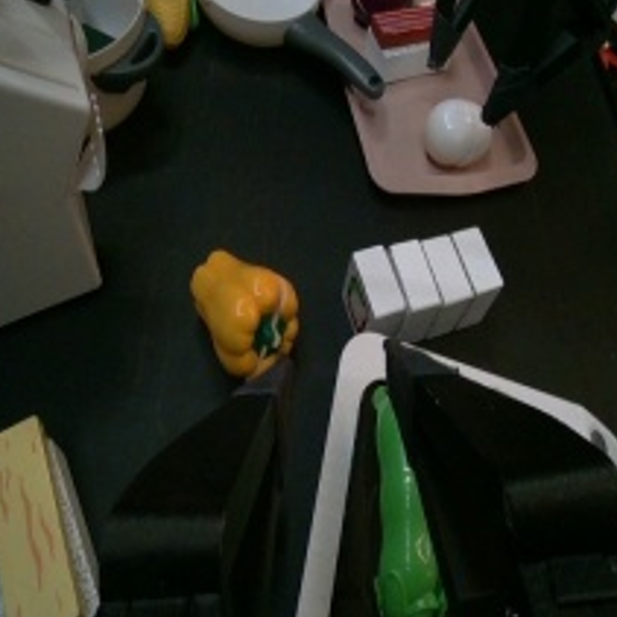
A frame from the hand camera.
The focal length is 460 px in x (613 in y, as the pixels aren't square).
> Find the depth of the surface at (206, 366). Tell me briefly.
Its depth is about 28.2cm.
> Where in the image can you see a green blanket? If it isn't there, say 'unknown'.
unknown
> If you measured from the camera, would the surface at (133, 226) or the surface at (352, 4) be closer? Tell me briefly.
Looks like the surface at (133, 226).
